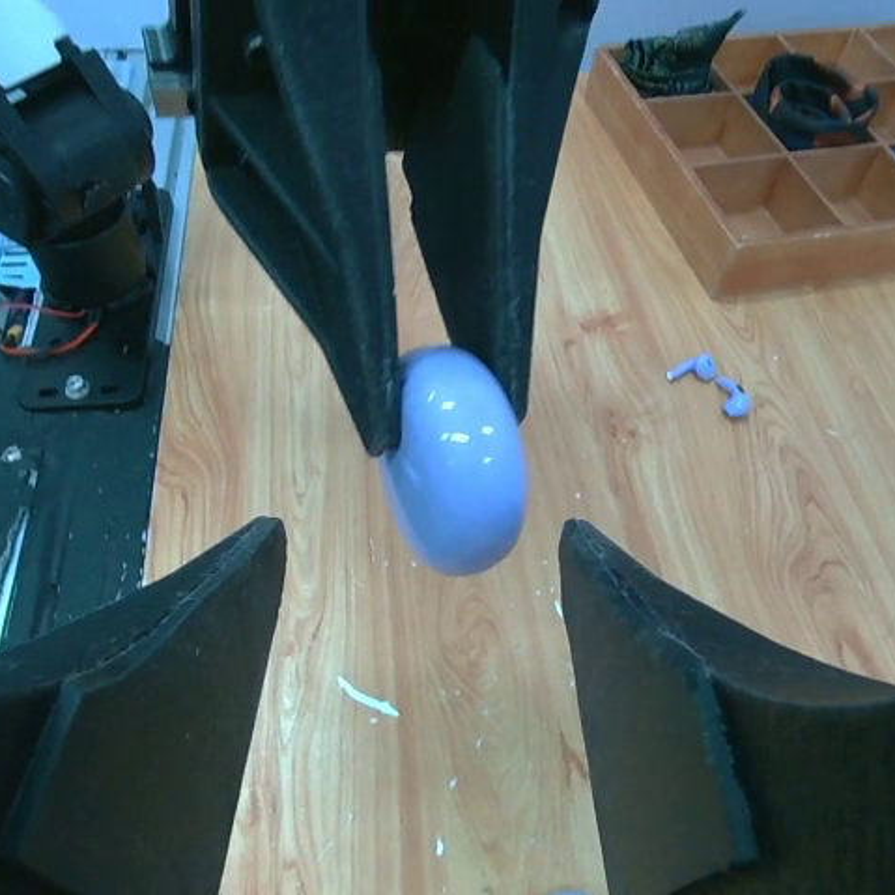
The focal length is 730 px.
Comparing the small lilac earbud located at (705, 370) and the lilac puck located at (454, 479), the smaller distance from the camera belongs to the lilac puck.
